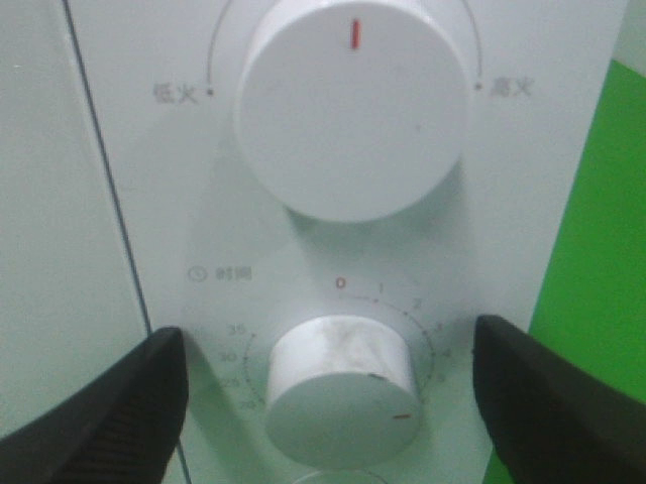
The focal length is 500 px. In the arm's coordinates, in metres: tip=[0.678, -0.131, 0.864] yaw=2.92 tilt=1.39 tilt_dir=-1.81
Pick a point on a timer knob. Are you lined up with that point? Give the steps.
Timer knob: pixel (342, 387)
Going straight down, the gripper lands at: (324, 355)
Offset right in the image ≈ 0.003 m
Offset up in the image ≈ -0.011 m
Image right, in the arm's axes = (cos(yaw), sin(yaw)) = (cos(2.92), sin(2.92)) = (-0.976, 0.220)
Image up, in the arm's axes = (-sin(yaw), cos(yaw)) = (-0.220, -0.976)
Move = offset right · image right + offset up · image up = 0.003 · (-0.976, 0.220) + (-0.011) · (-0.220, -0.976) = (-0.001, 0.011) m
New position = tip + move = (0.678, -0.131) + (-0.001, 0.011) = (0.677, -0.120) m
Length of the move = √((-0.001)² + 0.011²) = 0.011 m
Lined up (within 0.02 m)? 0.011 < 0.02, so yes
